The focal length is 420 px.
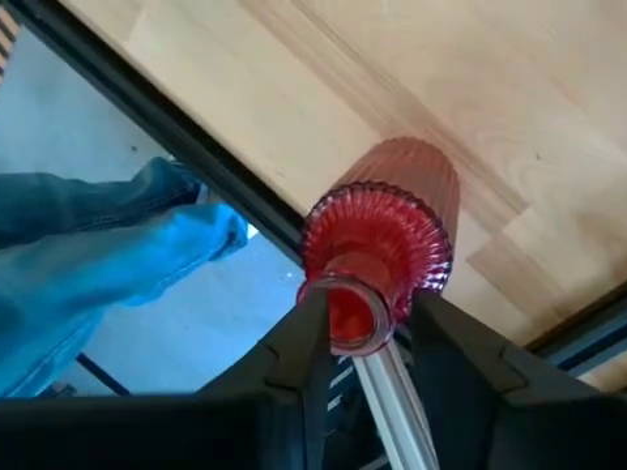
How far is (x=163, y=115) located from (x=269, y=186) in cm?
7.9

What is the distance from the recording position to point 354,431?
0.349 metres

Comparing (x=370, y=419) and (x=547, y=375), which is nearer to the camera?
(x=547, y=375)

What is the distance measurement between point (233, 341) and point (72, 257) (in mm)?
998

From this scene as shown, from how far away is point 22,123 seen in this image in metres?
1.415

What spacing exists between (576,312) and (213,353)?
1.514 meters

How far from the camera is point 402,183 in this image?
14.4 centimetres

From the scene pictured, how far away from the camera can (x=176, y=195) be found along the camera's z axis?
109.5cm

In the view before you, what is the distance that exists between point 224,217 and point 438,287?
94.5 centimetres

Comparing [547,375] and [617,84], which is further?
[617,84]

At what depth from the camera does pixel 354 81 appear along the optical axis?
22.1cm

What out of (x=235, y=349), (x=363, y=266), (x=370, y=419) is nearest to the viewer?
(x=363, y=266)

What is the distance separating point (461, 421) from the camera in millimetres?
78

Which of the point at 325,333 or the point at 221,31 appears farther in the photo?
the point at 221,31

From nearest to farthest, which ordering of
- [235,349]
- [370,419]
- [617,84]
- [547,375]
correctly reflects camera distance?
1. [547,375]
2. [617,84]
3. [370,419]
4. [235,349]

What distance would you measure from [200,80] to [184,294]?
1.343 metres

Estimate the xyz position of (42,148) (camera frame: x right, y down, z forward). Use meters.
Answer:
(-0.888, -0.285, 1.429)

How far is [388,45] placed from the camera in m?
0.208

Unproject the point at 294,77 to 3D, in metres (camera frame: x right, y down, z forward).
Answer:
(-0.010, -0.086, 0.232)

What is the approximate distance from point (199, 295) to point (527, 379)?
1504 millimetres

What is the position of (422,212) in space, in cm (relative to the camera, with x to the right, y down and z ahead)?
(3.6, -0.7, 13.6)

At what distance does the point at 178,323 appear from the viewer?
1.587m

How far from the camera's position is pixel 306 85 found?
23.2 centimetres
